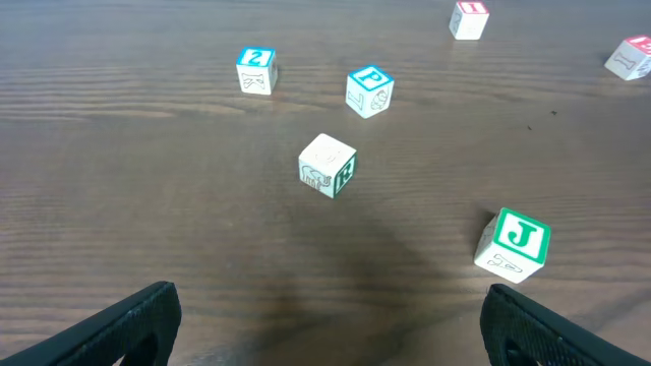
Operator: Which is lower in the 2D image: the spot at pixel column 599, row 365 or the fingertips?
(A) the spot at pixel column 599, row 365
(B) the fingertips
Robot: A
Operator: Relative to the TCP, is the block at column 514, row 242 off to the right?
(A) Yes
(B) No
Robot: A
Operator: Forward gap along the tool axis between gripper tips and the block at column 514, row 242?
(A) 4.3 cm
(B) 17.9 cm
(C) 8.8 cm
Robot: C
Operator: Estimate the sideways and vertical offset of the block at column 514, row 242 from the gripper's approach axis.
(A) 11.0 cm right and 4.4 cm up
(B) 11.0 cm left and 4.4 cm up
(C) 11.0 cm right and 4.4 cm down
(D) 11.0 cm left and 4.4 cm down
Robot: C
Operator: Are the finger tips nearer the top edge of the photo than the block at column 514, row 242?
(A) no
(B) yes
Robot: A
